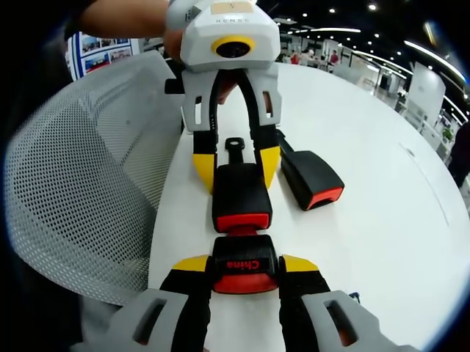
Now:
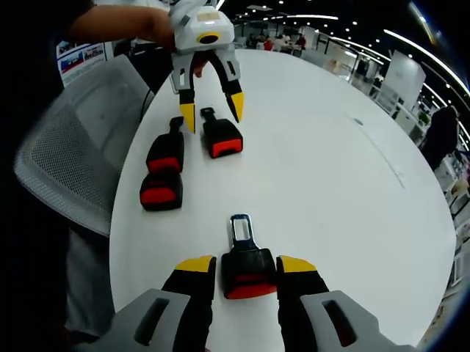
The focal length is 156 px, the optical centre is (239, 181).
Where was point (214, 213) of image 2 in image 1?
hidden
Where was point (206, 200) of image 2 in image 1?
hidden
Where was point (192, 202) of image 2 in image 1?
hidden
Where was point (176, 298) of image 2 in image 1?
on the gripper
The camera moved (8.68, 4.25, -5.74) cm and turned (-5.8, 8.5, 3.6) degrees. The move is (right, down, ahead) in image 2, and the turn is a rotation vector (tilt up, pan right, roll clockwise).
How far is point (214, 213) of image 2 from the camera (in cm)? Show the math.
Same point in image 1: hidden, so can't triangulate
Estimated depth ~ 18.5 cm
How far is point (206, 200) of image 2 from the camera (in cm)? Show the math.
Same point in image 1: hidden, so can't triangulate
Estimated depth ~ 19.5 cm
